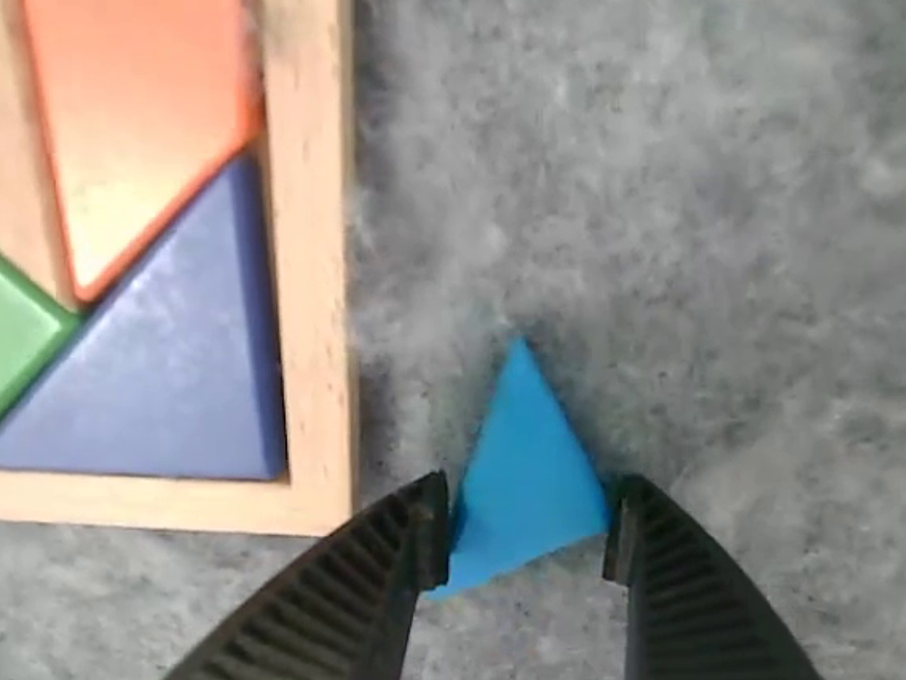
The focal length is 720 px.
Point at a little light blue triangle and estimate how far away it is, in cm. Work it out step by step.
Position in the image: (525, 439)
Edge pixels: (468, 466), (608, 510)
Size in the image = √((608 − 468)² + (510 − 466)²) = 147 px
True size ≈ 2.5 cm
Depth = focal length × true size ÷ size in the image = 720 × 2.5 ÷ 147 = 12.2 cm
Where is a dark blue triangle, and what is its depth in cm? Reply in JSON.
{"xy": [189, 353], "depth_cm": 11.5}
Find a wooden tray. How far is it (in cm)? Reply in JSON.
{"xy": [311, 240], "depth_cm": 10.8}
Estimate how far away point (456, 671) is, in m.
0.14
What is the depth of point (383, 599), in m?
0.10
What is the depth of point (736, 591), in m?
0.10
